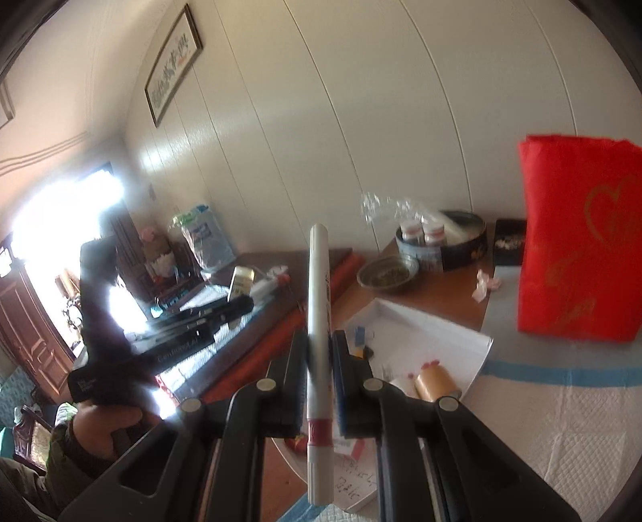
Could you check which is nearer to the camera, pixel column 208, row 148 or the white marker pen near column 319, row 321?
the white marker pen near column 319, row 321

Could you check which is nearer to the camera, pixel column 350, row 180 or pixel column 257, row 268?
pixel column 350, row 180

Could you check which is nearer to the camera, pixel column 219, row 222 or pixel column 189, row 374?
pixel column 189, row 374

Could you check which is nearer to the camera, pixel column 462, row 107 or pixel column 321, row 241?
pixel column 321, row 241

